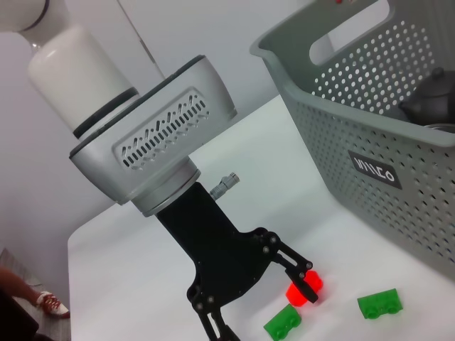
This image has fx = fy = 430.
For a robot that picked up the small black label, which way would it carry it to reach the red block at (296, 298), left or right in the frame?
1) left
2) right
1
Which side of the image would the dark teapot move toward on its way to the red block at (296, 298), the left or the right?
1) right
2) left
2
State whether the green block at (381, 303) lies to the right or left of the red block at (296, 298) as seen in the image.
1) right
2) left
1
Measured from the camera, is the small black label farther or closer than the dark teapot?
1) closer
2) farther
1
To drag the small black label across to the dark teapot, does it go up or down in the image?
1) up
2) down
1
